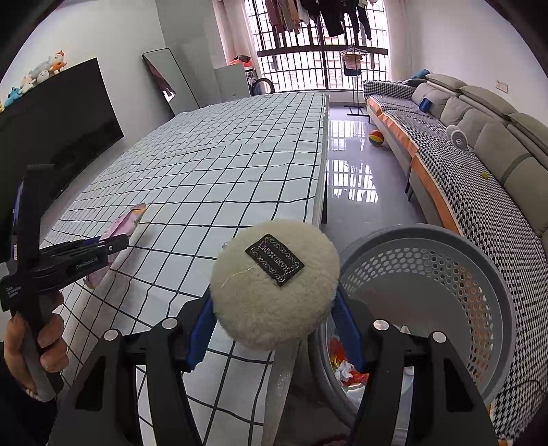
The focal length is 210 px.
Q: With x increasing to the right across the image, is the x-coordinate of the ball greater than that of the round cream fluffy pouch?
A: yes
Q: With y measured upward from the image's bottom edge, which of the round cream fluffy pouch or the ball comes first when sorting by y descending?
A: the ball
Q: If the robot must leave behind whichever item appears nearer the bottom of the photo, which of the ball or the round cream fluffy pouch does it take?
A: the ball
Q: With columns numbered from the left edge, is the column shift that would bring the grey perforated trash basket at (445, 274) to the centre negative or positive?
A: negative
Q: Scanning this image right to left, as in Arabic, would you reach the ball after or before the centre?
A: before
